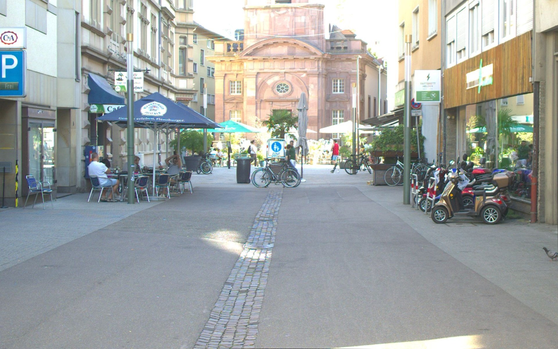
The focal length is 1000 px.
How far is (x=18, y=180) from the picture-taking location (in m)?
24.0

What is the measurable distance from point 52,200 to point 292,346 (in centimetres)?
1638

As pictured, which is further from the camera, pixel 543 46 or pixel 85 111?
pixel 85 111

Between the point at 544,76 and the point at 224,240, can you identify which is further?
the point at 544,76

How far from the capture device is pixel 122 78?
119 feet

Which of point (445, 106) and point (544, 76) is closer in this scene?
point (544, 76)

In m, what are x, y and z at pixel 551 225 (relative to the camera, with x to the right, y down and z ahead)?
(5.23, 1.04, 18.98)

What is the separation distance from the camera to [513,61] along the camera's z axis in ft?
72.8

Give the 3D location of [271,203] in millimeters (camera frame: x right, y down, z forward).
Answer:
(-162, 886, 27752)

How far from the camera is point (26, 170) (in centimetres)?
2386

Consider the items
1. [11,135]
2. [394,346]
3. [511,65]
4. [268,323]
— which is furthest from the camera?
[11,135]

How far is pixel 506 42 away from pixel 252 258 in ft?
36.3

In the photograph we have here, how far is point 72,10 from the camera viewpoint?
28.1 metres

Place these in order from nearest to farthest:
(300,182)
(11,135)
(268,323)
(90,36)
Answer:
(268,323)
(11,135)
(90,36)
(300,182)

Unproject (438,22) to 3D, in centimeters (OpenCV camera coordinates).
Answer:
(570, -520, 3514)

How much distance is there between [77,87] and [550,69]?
14.2m

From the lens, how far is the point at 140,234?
17.4m

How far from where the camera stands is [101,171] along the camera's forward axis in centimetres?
2652

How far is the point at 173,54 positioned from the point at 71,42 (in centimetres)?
2259

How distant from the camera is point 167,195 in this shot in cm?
2984

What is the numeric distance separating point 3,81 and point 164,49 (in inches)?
1078

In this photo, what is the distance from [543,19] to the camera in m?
19.5

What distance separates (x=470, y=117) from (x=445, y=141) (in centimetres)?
614
